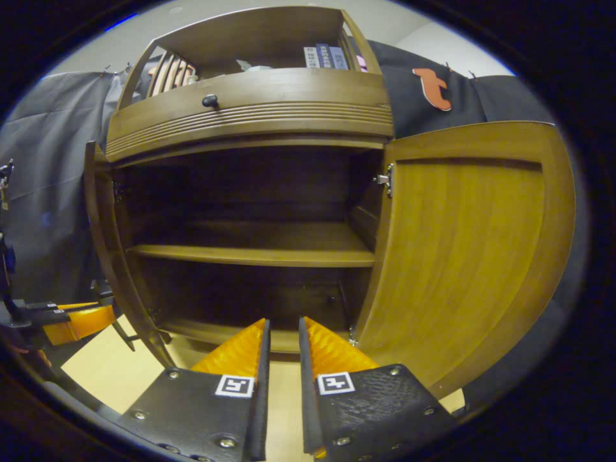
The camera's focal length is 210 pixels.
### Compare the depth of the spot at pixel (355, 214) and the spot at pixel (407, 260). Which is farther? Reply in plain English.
The more distant is the spot at pixel (355, 214).

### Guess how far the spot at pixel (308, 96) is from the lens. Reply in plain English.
269mm, roughly.

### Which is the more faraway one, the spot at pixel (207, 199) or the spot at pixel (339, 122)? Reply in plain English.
The spot at pixel (207, 199) is more distant.

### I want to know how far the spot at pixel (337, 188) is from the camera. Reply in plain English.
The depth is 668mm.

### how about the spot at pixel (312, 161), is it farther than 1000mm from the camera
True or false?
False

